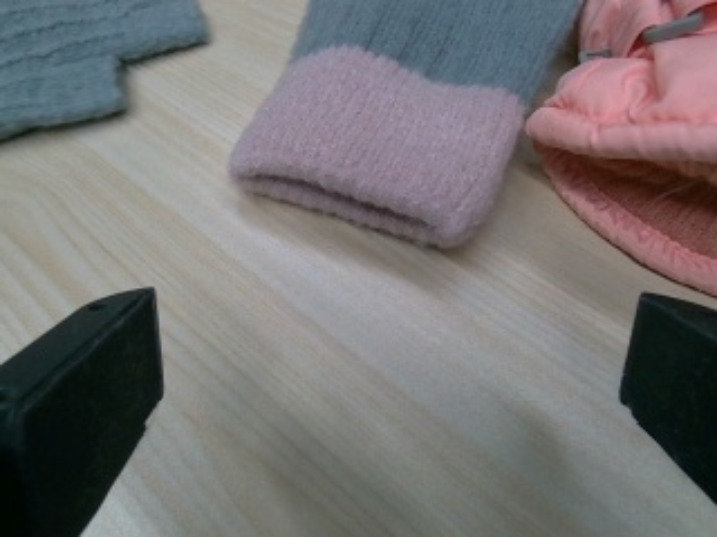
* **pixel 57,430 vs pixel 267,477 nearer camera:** pixel 57,430
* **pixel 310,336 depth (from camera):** 13.2 cm
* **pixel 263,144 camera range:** 14.1 cm
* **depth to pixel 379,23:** 16.3 cm
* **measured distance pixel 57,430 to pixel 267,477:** 6.4 cm
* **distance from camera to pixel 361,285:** 13.9 cm
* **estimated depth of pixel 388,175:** 13.1 cm
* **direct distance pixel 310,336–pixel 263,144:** 5.7 cm
